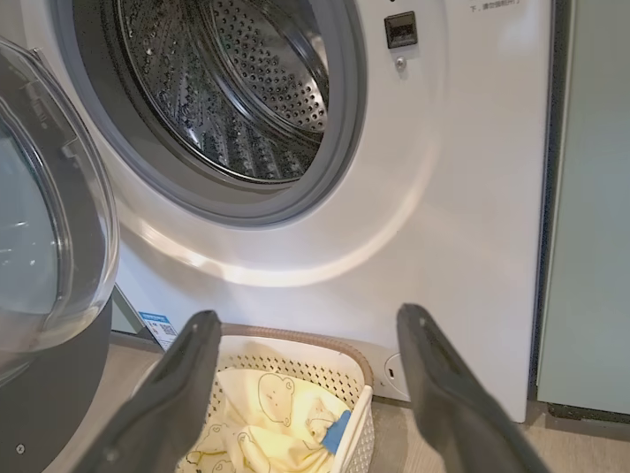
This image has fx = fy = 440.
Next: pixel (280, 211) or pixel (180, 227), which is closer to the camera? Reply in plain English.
Pixel (280, 211), it seems.
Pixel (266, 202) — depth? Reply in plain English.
Looks like 458 mm.
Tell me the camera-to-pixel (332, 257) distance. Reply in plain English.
The depth is 464 mm.
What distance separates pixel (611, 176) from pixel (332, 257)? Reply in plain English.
Roughly 260 mm.
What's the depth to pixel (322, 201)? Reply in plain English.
Maybe 429 mm.
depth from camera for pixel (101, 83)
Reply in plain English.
I'd estimate 459 mm.
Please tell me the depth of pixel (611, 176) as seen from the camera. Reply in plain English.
Looks like 294 mm.
